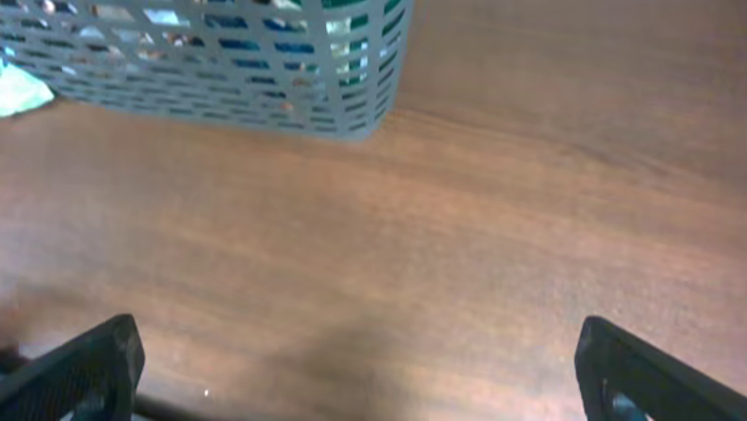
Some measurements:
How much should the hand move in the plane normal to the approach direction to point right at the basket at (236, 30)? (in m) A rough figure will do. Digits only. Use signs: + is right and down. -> -0.07, -0.04
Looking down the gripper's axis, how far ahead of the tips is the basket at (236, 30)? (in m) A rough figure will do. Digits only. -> 0.20
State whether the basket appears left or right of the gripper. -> left
